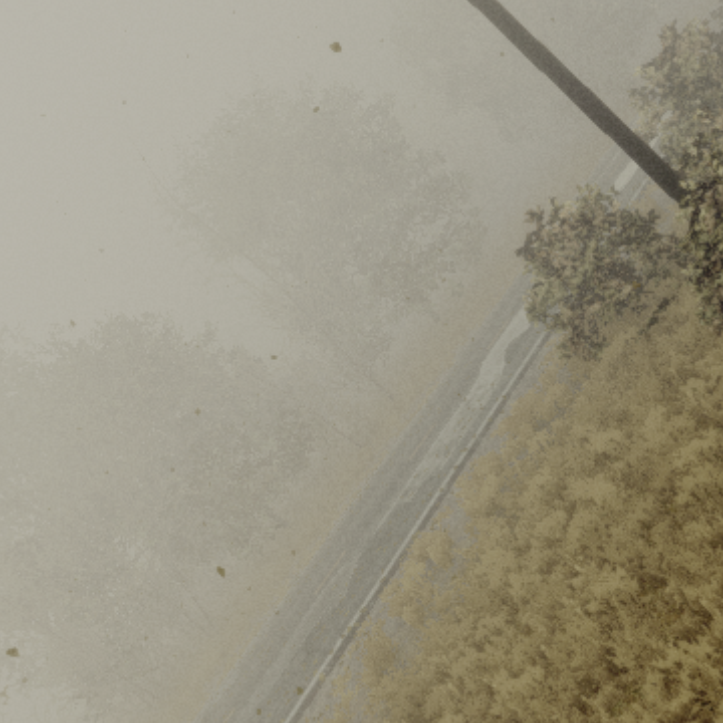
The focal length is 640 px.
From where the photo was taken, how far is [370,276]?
33.8m

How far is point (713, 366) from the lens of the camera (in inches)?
375

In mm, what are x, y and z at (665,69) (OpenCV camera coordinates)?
(6623, -6385, 15156)

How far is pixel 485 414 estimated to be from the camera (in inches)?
675

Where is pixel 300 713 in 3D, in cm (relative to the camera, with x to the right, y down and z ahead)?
(-128, 716, 1254)

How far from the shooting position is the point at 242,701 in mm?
15411

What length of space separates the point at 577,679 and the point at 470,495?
6898mm

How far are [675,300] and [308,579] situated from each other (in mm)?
12642

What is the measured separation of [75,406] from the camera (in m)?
25.5

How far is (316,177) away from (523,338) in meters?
17.2

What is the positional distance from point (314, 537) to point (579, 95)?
17.9 m

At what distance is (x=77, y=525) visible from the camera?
2565cm

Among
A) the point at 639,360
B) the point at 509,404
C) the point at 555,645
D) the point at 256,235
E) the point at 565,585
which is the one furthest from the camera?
the point at 256,235

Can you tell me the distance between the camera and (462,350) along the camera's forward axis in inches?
1070

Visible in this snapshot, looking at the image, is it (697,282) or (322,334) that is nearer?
(697,282)

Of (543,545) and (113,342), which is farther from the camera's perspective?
(113,342)

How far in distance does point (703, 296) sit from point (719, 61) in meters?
7.62

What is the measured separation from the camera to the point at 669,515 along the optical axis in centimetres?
854

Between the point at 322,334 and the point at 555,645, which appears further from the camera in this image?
the point at 322,334

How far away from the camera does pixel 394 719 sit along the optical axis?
9.77 metres

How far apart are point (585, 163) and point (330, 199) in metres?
13.5

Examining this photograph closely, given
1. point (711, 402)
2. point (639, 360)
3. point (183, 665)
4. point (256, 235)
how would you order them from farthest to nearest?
point (256, 235) > point (183, 665) > point (639, 360) > point (711, 402)
